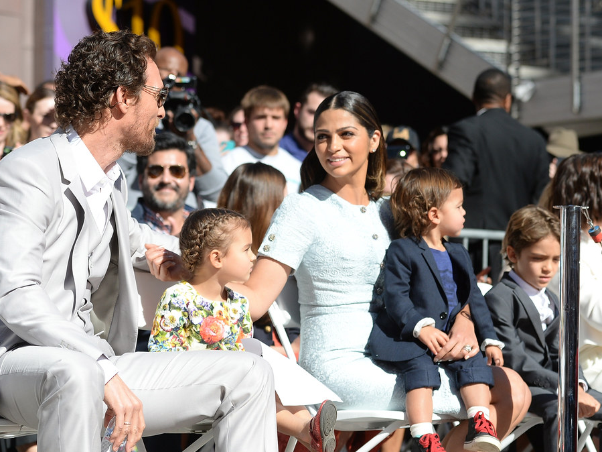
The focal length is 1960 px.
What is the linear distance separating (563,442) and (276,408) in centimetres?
93

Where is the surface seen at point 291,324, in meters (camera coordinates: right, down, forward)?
(-0.04, 0.39, 7.74)

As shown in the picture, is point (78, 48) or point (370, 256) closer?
point (78, 48)

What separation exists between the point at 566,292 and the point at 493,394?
0.94 metres

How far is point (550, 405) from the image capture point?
24.0 feet

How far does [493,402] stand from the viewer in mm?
7010

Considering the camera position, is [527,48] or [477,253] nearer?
[477,253]

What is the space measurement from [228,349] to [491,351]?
1284 mm

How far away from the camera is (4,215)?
5025 millimetres

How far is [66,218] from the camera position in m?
5.33

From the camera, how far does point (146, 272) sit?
22.0 ft

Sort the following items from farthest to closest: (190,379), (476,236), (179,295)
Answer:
(476,236) > (179,295) > (190,379)

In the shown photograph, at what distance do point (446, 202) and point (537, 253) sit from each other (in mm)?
596

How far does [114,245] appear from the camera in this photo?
5.79m

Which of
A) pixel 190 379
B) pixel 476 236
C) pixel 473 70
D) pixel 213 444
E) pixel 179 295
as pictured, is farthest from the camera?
pixel 473 70

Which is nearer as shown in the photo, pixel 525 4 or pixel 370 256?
pixel 370 256

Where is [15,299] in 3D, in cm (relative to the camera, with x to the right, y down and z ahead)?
(-71, 18, 489)

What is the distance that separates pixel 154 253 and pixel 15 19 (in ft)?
38.4

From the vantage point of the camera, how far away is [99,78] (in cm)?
545

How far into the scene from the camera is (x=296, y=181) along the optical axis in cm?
1175

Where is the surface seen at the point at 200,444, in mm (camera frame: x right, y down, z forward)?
(-294, 640, 5735)

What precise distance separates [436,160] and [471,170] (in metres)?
2.05

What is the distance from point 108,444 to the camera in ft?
16.2
